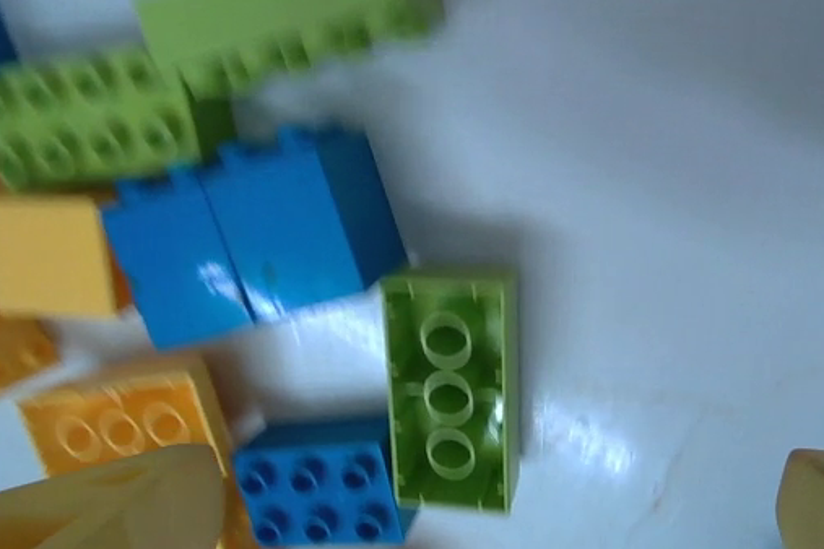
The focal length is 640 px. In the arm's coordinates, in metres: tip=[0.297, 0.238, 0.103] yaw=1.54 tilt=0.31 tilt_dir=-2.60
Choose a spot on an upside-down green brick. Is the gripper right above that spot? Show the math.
Upside-down green brick: pixel (451, 389)
Spot straight below the gripper: (553, 311)
Offset right in the image ≈ -0.024 m
Offset up in the image ≈ -0.018 m
Image right, in the arm's axes = (cos(yaw), sin(yaw)) = (cos(1.54), sin(1.54)) = (0.031, 1.000)
Image up, in the arm's axes = (-sin(yaw), cos(yaw)) = (-1.000, 0.031)
Move = offset right × image right + offset up × image up = -0.024 × (0.031, 1.000) + (-0.018) × (-1.000, 0.031) = (0.017, -0.025) m
New position = tip + move = (0.297, 0.238) + (0.017, -0.025) = (0.314, 0.213) m
Distance to move = √(0.017² + (-0.025)²) = 0.030 m
Lined up (within 0.02 m)? 0.030 ≥ 0.02, so no
